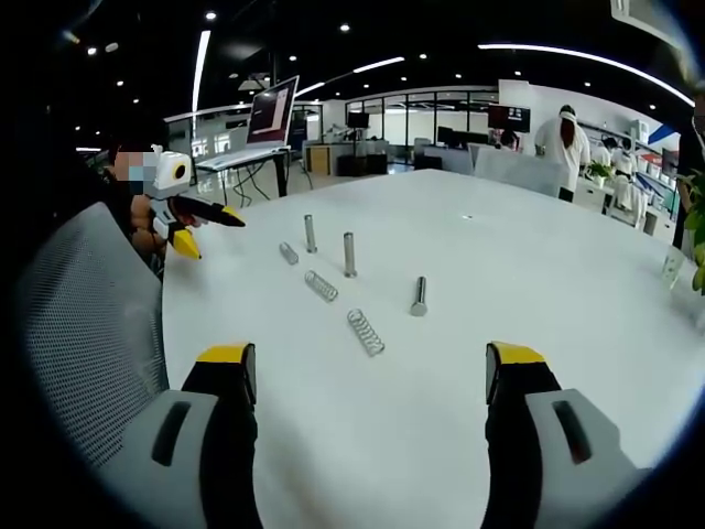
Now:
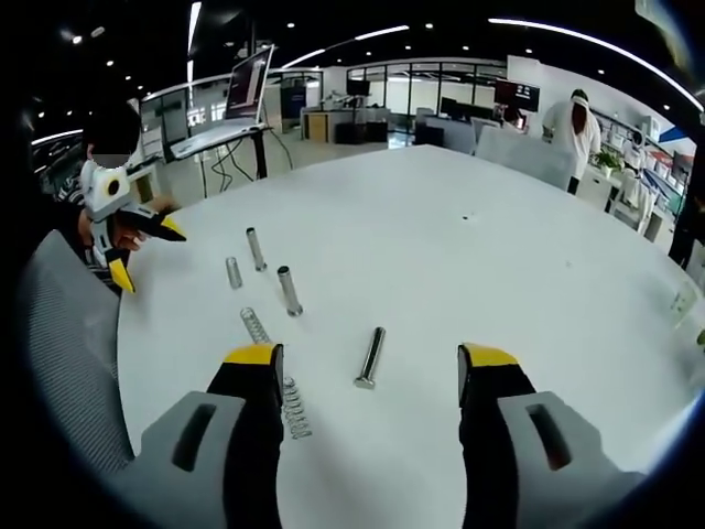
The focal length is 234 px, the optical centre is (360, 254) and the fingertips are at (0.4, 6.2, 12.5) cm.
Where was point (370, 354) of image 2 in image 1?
[419, 291]
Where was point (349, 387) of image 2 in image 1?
[406, 314]
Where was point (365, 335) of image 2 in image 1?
[410, 283]
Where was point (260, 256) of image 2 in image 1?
[313, 240]
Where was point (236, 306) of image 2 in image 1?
[297, 273]
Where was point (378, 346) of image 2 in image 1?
[423, 288]
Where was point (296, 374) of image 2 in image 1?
[362, 308]
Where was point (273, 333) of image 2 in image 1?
[337, 286]
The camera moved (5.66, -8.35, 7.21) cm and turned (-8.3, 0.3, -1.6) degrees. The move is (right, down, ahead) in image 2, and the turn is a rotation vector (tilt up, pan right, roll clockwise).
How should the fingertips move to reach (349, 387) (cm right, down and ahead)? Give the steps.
In image 1: (406, 314)
Lens distortion: too large to triangulate
Depth by eye ~ 17.4 cm
Right of the camera ~ -0.9 cm
Down from the camera ~ 11.1 cm
From the fingertips = (right, down, depth) - fingertips = (-0.9, 11.1, 17.4) - (0.4, 6.2, 12.5) = (-1.3, 4.9, 4.9) cm
Between the fingers? no
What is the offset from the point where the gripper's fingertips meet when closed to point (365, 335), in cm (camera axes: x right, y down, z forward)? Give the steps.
In image 1: (410, 283)
Lens distortion: small
With the camera's turn undone = (410, 283) rotated by (8.3, -0.3, 1.6) degrees = (408, 250)
Disparity in y = 250 - 335 = -85 px
Pixels from centre = 250 - 254 = -4 px
Depth = (focal length * move down - pixels from centre * move ahead) / disparity = (234 * (-8.35) - (-4) * 7.21) / (-85) = (-1953.9 - (-28.84)) / (-85) = -1925.06 / (-85) = 22.6 cm
Right of the camera ~ 0.4 cm
Down from the camera ~ 8.1 cm
From the fingertips = (right, down, depth) - fingertips = (0.4, 8.1, 22.6) - (0.4, 6.2, 12.5) = (0.0, 1.9, 10.1) cm
Between the fingers? no
